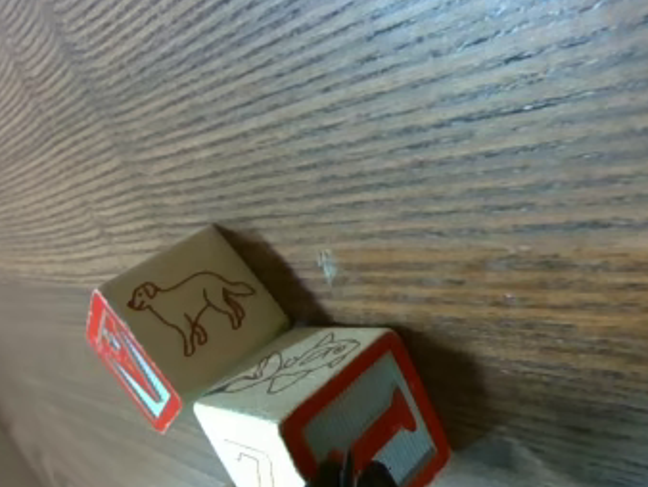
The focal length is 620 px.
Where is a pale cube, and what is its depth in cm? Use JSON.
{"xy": [319, 405], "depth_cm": 9.6}
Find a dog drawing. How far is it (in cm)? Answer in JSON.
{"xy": [183, 300], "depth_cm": 12.6}
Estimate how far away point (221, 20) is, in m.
0.103
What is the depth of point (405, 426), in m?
0.105
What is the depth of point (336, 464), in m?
0.088
